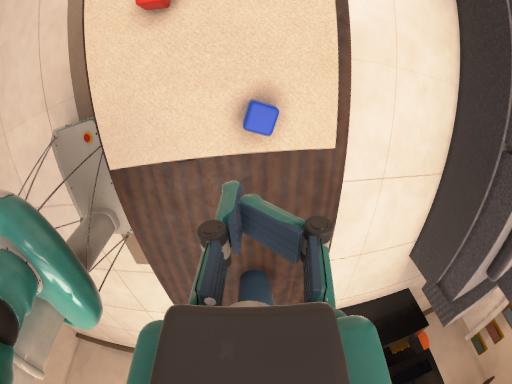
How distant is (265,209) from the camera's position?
0.113 meters

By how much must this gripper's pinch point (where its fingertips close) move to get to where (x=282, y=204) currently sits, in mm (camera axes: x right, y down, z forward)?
(69, 23, 422)

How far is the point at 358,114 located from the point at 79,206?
53.58 inches

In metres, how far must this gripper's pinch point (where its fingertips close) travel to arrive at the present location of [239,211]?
0.018

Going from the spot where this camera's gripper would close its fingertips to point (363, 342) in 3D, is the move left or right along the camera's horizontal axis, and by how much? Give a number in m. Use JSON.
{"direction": "right", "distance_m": 0.027}

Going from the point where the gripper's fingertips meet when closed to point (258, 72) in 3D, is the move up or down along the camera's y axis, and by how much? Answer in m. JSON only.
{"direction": "up", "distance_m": 0.213}

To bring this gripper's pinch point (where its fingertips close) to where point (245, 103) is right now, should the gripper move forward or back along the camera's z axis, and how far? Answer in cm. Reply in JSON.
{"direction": "forward", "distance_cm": 21.5}

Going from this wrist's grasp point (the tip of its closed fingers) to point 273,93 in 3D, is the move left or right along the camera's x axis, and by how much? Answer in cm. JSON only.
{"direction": "right", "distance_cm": 3.0}

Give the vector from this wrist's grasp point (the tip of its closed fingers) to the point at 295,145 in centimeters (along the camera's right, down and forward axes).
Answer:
(7.5, -9.9, 26.0)

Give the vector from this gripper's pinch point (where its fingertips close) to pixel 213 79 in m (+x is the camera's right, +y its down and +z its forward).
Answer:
(-0.073, -0.202, 0.189)

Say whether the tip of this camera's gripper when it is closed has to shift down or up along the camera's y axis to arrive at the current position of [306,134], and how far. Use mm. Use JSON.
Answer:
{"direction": "up", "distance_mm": 118}

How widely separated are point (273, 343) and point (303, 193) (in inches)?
20.93

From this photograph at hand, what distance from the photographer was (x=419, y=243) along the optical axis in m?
1.310

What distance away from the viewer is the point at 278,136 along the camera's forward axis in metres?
0.385

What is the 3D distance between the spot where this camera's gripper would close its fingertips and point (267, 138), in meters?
0.273

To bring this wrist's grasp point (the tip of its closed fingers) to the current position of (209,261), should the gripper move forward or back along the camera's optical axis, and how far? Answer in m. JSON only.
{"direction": "back", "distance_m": 0.051}

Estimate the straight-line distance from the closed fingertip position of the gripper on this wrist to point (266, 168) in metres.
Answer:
0.374

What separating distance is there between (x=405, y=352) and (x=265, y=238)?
2.620 metres

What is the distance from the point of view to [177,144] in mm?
378

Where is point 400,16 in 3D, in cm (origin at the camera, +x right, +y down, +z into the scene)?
(68.7, -83.4, 60.1)
